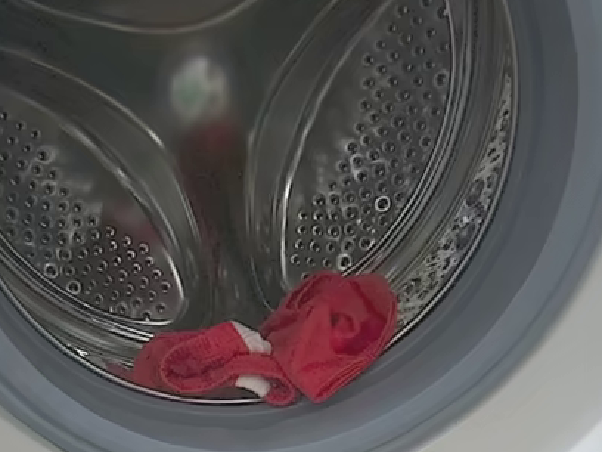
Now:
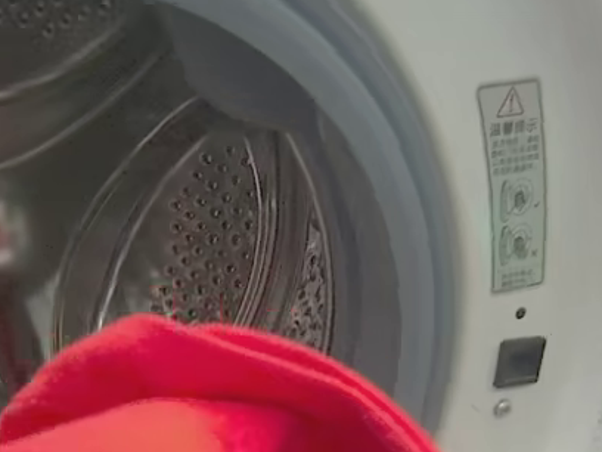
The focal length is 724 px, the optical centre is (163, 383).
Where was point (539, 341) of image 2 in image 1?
out of view
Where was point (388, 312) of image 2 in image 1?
[566, 97]
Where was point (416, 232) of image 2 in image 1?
[595, 14]
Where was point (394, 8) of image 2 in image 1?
out of view
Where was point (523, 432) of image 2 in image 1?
out of view
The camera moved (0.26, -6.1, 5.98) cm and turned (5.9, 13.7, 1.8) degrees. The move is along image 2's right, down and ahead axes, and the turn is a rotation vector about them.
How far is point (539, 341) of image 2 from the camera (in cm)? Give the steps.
Match in image 1: out of view, so can't triangulate
Estimated depth ≈ 28.2 cm
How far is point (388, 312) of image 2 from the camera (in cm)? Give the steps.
Match in image 1: (566, 97)
Lens distortion: too large to triangulate
Estimated depth ≈ 26.3 cm
